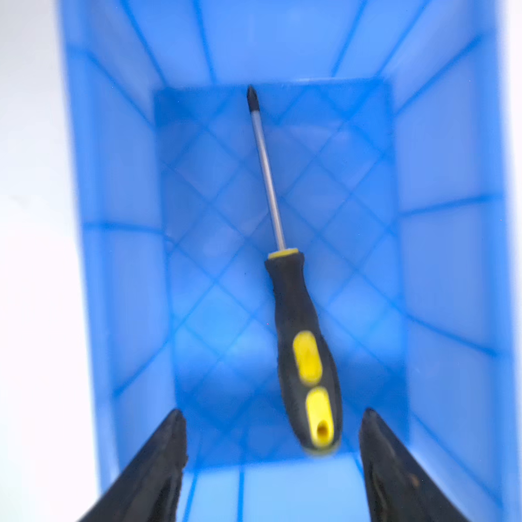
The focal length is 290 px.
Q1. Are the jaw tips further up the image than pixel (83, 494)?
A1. yes

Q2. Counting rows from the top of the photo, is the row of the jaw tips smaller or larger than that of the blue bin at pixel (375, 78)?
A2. larger

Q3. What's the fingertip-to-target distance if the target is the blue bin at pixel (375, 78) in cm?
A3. about 15.0 cm

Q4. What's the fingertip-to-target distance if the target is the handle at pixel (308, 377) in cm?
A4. about 3.3 cm

